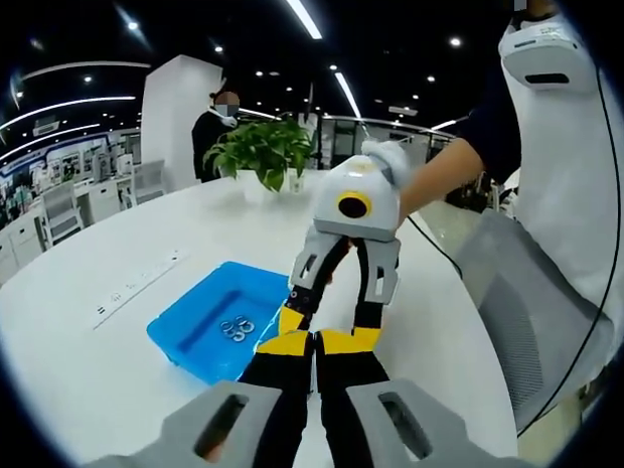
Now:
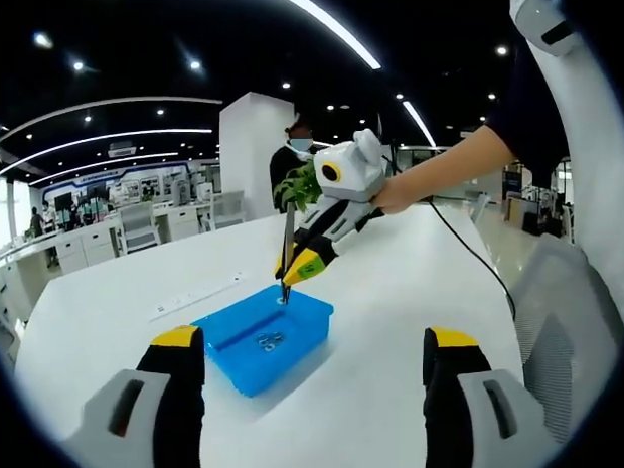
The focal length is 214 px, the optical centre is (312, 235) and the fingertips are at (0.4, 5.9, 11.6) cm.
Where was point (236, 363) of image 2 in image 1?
[206, 362]
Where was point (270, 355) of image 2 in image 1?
[242, 345]
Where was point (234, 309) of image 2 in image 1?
[188, 298]
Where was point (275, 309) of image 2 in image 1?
[228, 289]
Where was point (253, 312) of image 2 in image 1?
[208, 298]
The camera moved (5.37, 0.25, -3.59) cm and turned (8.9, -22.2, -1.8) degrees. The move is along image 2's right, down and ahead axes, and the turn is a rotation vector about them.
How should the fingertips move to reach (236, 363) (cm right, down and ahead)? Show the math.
Match in image 1: (206, 362)
Lens distortion: too large to triangulate
Depth ~ 22.8 cm
Right of the camera ~ -9.9 cm
Down from the camera ~ 16.6 cm
From the fingertips = (right, down, depth) - fingertips = (-9.9, 16.6, 22.8) - (0.4, 5.9, 11.6) = (-10.3, 10.7, 11.2) cm
Between the fingers? no
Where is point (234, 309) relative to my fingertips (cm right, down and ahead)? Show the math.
Match in image 1: (188, 298)
Lens distortion: too large to triangulate
Depth ~ 28.5 cm
Right of the camera ~ -11.5 cm
Down from the camera ~ 10.8 cm
From the fingertips = (right, down, depth) - fingertips = (-11.5, 10.8, 28.5) - (0.4, 5.9, 11.6) = (-11.9, 4.9, 16.9) cm
Between the fingers? no
